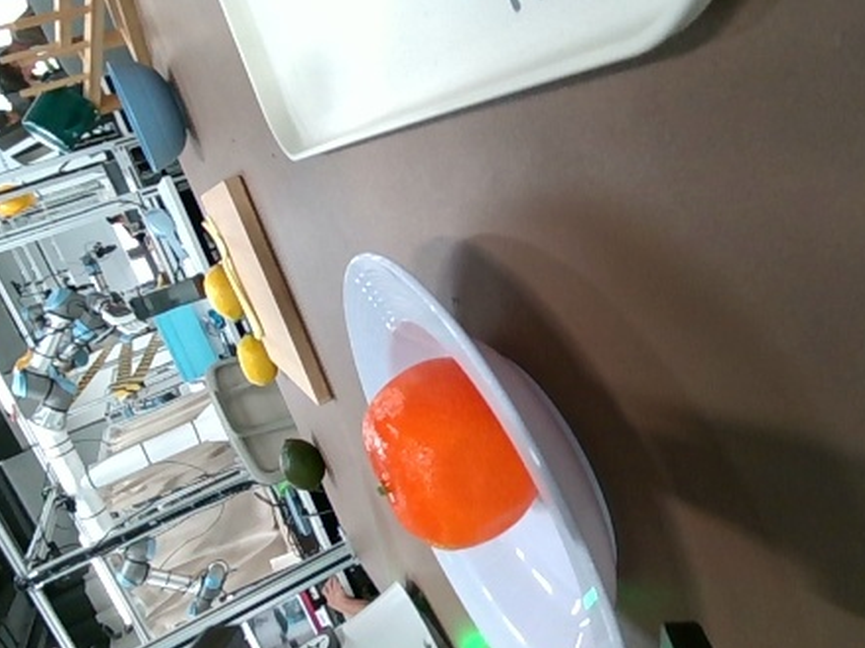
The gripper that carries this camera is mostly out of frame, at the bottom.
<question>pointing at the tray at 389,8: required horizontal and vertical move
[inches] Answer in JSON. Positive means right and down.</question>
<answer>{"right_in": -1.0, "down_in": -6.5}</answer>
<question>What planar nudge makes the fingers point straight at the orange (inches)? Answer in JSON. Positive means right and down.</question>
<answer>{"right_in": -0.2, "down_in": -0.3}</answer>
<question>Project the fingertip-to-tray at 389,8 vector onto the approach axis: how long is it (inches)? Answer in JSON.</question>
<answer>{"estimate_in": 4.2}</answer>
<question>Report the distance the plate at 532,585 lies ahead of the fingertips along the gripper's heading. [inches] Answer in JSON.</question>
<answer>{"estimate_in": 6.9}</answer>
